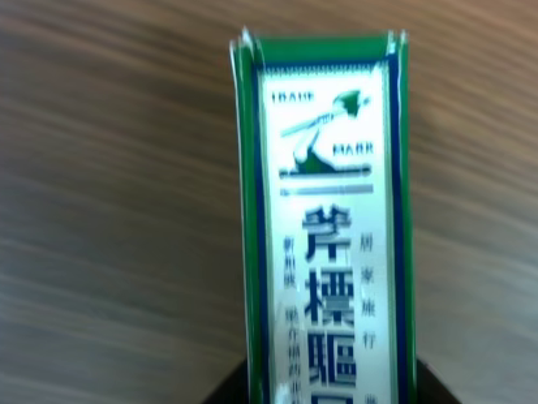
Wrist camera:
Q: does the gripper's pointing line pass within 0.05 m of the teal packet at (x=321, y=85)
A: No.
